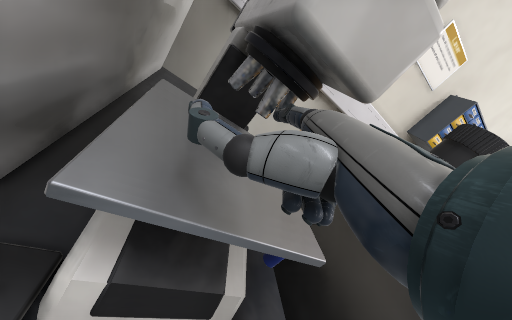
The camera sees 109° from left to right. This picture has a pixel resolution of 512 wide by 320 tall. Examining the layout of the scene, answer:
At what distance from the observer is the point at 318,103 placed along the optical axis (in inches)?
44.04

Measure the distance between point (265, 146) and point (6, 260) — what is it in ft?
0.797

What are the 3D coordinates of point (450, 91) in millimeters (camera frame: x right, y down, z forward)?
(1299, -458, 1236)

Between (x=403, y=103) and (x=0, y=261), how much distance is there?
1664 mm

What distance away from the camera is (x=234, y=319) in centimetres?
24.9

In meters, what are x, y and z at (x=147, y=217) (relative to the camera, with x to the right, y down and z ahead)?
(-0.064, 0.034, 0.109)

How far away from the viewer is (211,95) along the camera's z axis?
32.5 cm

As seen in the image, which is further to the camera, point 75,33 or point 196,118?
point 75,33

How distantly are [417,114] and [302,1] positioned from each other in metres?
1.640

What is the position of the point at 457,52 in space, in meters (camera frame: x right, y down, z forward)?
(1.176, -0.627, 1.079)

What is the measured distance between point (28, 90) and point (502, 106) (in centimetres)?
242.7

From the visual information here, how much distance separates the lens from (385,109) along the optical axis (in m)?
1.227

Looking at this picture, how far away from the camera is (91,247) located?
16.3 centimetres

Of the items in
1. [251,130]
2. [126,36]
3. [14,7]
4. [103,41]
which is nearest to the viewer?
[14,7]

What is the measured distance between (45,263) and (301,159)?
247 mm

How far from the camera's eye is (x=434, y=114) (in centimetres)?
127.2

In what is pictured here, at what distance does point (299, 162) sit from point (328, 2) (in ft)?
0.324

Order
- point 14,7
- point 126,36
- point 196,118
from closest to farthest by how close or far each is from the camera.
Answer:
point 196,118
point 14,7
point 126,36

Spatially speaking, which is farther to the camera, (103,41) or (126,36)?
(126,36)

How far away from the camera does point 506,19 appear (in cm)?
102.8

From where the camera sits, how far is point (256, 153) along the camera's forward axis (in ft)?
0.277

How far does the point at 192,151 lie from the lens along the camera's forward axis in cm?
17.9
